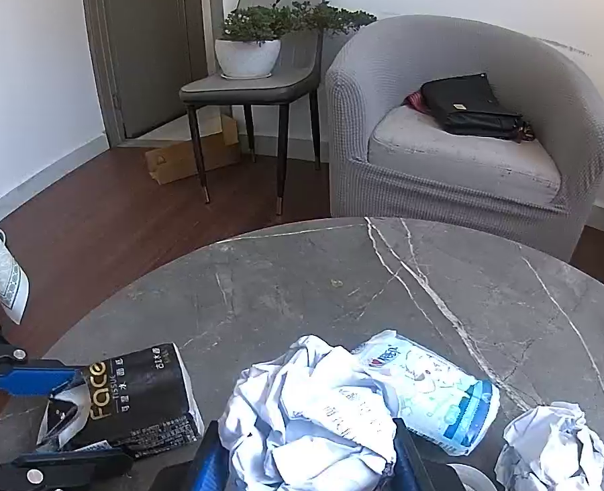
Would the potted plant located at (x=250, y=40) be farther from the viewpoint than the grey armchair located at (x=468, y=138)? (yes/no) yes
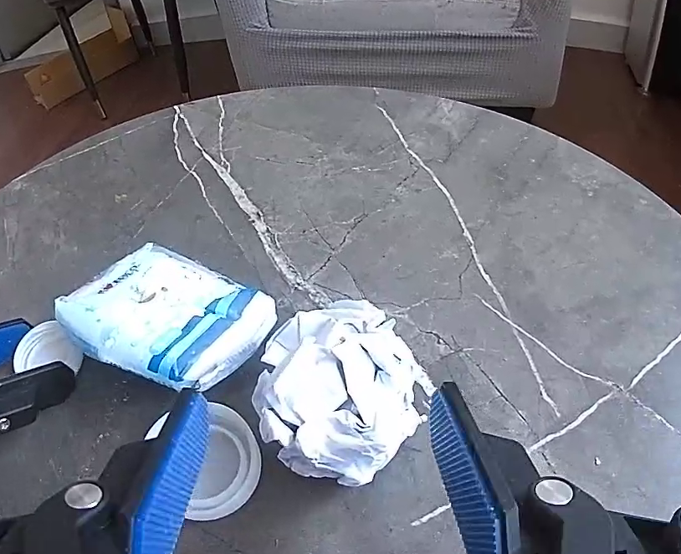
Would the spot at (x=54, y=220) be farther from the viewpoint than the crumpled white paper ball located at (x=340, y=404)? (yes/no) yes
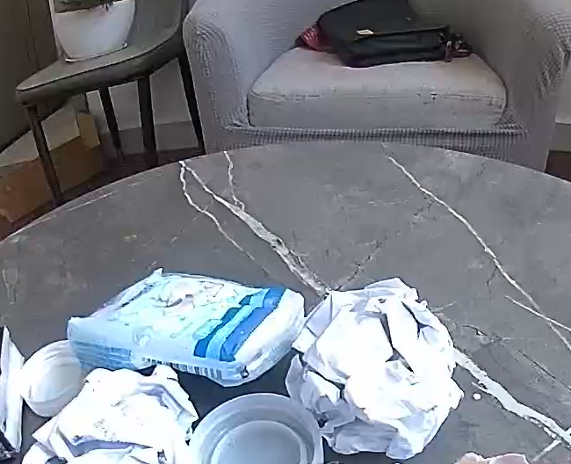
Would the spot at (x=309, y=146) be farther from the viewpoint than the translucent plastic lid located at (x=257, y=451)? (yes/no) yes
